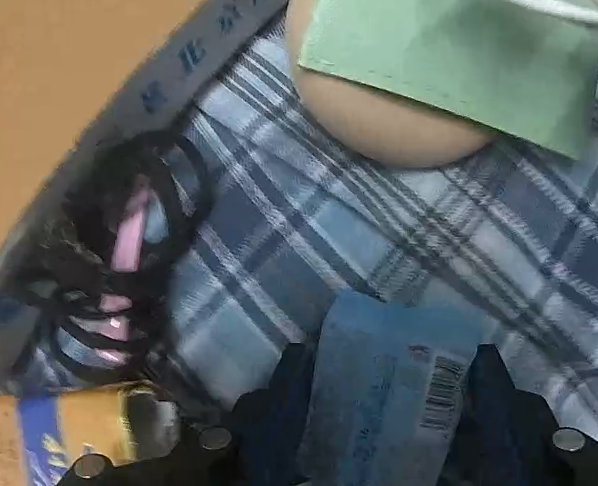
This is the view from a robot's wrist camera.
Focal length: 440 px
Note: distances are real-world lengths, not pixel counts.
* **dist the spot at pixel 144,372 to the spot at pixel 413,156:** 4.1 in
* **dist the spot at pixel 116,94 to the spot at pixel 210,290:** 2.6 in
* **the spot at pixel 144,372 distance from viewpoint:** 5.0 in
